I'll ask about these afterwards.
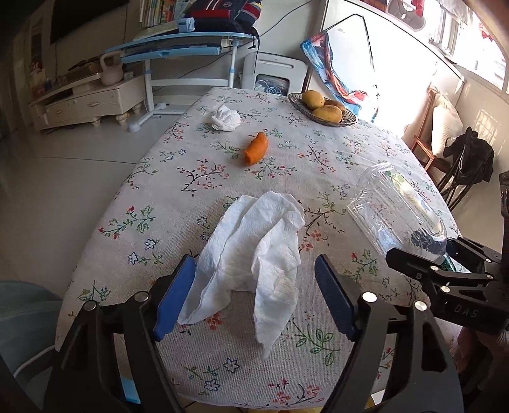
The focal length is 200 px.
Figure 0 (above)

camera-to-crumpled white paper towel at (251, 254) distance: 12.9 centimetres.
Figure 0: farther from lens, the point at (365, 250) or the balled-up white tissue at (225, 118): The balled-up white tissue at (225, 118).
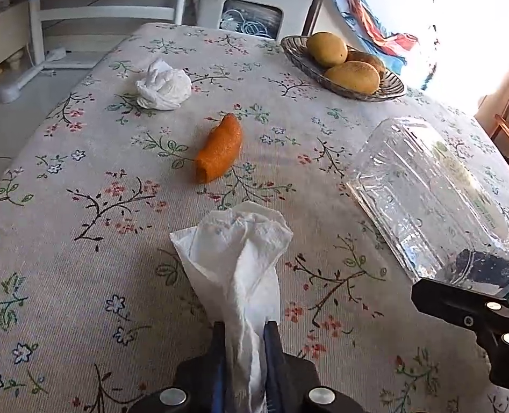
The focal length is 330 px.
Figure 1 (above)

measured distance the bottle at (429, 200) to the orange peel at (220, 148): 11.6 centimetres.
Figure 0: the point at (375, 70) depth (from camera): 77.0 centimetres.
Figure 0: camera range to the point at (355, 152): 27.5 centimetres.
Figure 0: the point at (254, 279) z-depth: 11.6 centimetres.
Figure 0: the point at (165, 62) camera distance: 100.0 centimetres.
